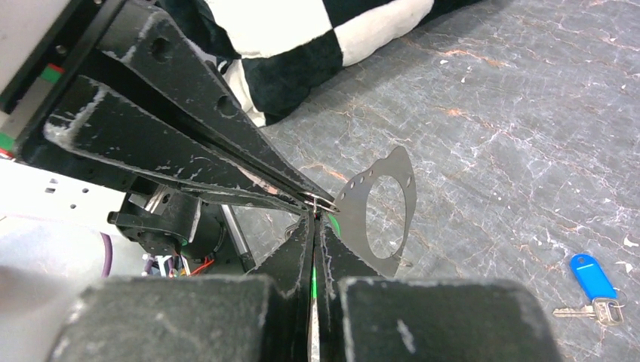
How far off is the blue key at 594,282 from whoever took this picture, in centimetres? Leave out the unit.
30.4
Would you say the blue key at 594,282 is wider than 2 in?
No
